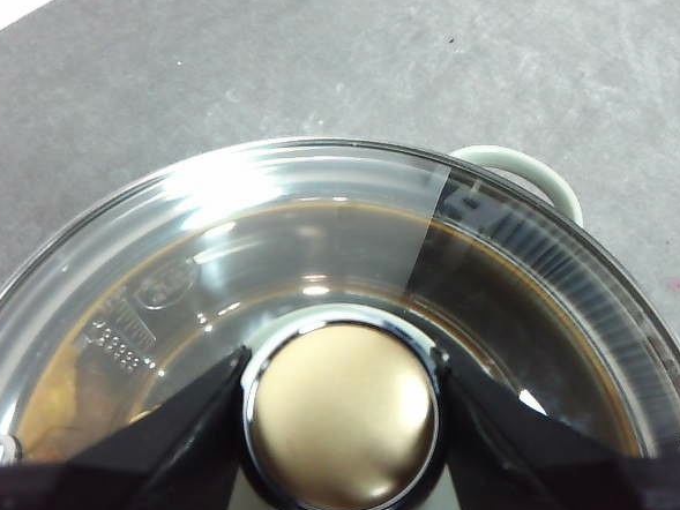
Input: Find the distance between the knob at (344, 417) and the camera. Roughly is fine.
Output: Around 0.10m
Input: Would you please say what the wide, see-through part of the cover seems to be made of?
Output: It seems to be made of clear glass.
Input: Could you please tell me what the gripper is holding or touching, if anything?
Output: The gripper's dark fingers appear to be holding the round, gold-coloured knob.
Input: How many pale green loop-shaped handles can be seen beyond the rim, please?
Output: There is one pale green handle in view.
